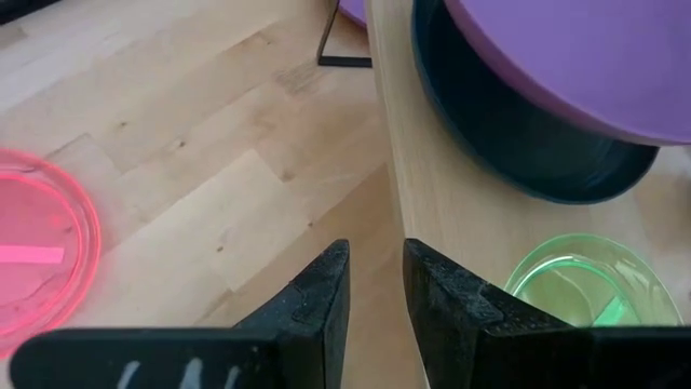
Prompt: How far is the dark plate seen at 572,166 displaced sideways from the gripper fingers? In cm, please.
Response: 13.7 centimetres to the right

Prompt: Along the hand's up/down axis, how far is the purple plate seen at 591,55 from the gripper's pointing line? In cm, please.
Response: 6.4 centimetres up

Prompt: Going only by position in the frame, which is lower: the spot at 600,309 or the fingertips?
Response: the spot at 600,309

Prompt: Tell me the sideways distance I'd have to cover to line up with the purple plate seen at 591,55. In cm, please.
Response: 13.0 centimetres to the right

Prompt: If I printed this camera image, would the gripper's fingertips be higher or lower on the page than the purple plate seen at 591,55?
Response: lower

